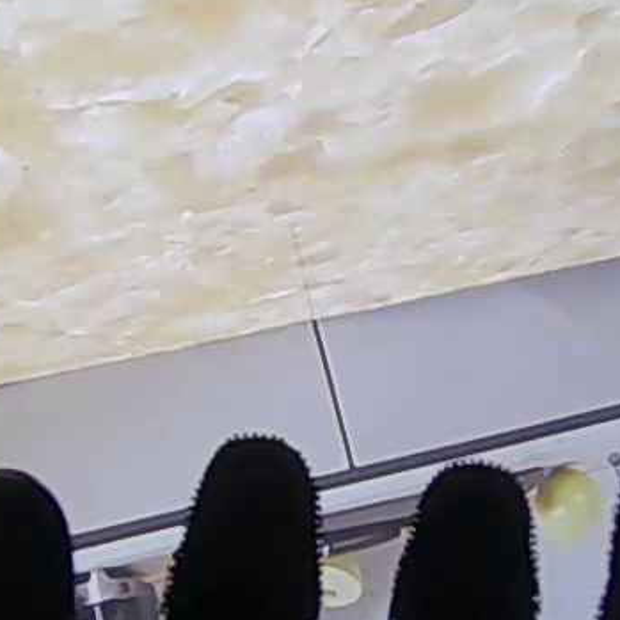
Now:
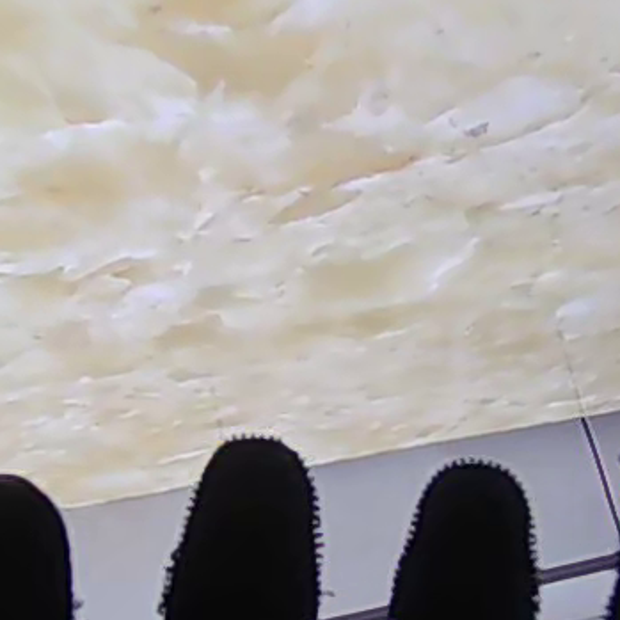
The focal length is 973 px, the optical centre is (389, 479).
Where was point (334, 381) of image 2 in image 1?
[425, 212]
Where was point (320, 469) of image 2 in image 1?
[401, 308]
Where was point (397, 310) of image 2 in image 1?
[495, 132]
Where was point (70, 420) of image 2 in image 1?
[169, 258]
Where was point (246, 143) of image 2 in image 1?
out of view
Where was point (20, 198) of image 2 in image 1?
[145, 18]
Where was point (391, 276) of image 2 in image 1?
[494, 95]
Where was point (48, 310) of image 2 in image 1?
[160, 140]
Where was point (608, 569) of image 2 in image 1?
out of view
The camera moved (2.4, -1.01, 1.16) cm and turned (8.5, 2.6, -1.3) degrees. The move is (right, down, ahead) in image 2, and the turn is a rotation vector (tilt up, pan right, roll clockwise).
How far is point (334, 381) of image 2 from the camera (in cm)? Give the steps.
In image 1: (425, 212)
Lens distortion: small
Corrected for the turn = (425, 212) rotated by (-8.5, -2.6, 1.3) degrees = (385, 363)
Parallax in x = 385 - 334 = 51 px
Pixels from centre = 385 - 389 = -4 px
Depth = (focal length * move right - pixels from centre * move ahead) / parallax = (973 * 2.4 - (-4) * 1.16) / 51 = (2335.2 - (-4.64)) / 51 = 2339.84 / 51 = 45.9 cm
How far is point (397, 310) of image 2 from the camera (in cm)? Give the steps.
In image 1: (495, 132)
Lens distortion: small
Corrected for the turn = (495, 132) rotated by (-8.5, -2.6, 1.3) degrees = (453, 291)
Parallax in x = 453 - 397 = 56 px
Pixels from centre = 453 - 389 = 64 px
Depth = (focal length * move right - pixels from centre * move ahead) / parallax = (973 * 2.4 - 64 * 1.16) / 56 = (2335.2 - 74.24) / 56 = 2260.96 / 56 = 40.4 cm
